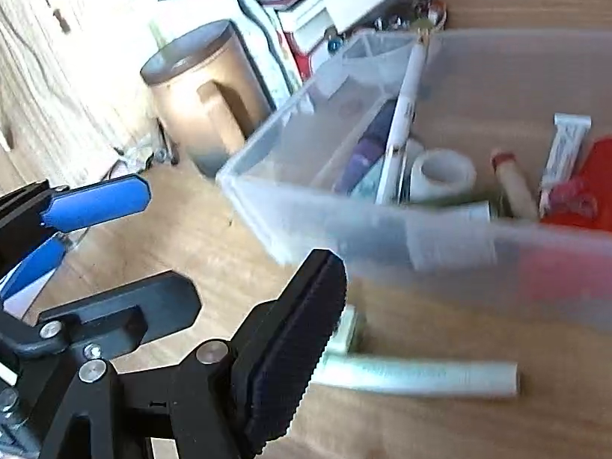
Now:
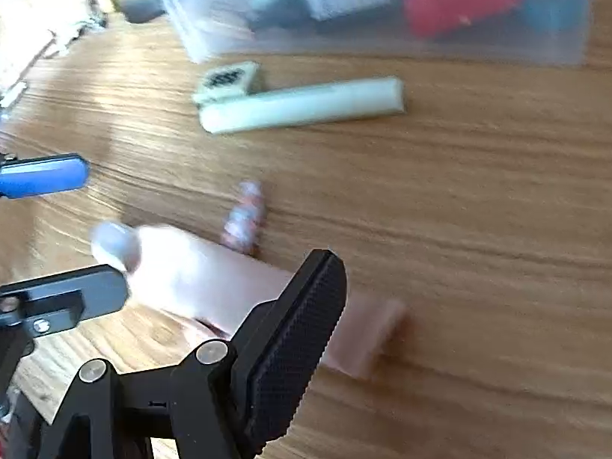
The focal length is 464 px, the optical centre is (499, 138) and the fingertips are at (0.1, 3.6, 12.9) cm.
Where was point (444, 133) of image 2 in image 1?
[559, 422]
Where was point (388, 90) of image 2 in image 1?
[504, 376]
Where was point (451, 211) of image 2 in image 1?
out of view
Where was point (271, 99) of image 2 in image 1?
[377, 369]
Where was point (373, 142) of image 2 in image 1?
[488, 426]
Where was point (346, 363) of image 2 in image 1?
out of view
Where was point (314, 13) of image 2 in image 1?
[413, 260]
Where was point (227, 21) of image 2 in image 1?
[312, 235]
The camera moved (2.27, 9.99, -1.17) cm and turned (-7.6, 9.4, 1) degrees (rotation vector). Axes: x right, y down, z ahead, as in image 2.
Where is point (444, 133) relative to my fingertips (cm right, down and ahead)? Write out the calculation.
In image 1: (559, 422)
Lens distortion: too large to triangulate
Estimated depth ≈ 19.8 cm
Right of the camera = (x - centre x) × depth / focal length = (444 - 499) × 19.8 / 464 = -2.3 cm
Down from the camera = (y - centre y) × depth / focal length = (133 - 138) × 19.8 / 464 = -0.2 cm
From the fingertips = (right, down, depth) - fingertips = (-2.3, -0.2, 19.8) - (0.1, 3.6, 12.9) = (-2.4, -3.8, 6.9) cm
If I closed now, would that point be between the fingertips? no
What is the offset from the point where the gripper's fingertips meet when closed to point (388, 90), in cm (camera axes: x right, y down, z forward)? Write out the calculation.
In image 1: (504, 376)
Lens distortion: too large to triangulate
Estimated depth ≈ 19.9 cm
Right of the camera = (x - centre x) × depth / focal length = (388 - 499) × 19.9 / 464 = -4.8 cm
Down from the camera = (y - centre y) × depth / focal length = (90 - 138) × 19.9 / 464 = -2.1 cm
From the fingertips = (right, down, depth) - fingertips = (-4.8, -2.1, 19.9) - (0.1, 3.6, 12.9) = (-4.9, -5.7, 7.0) cm
If I closed now, would that point be between the fingertips? no
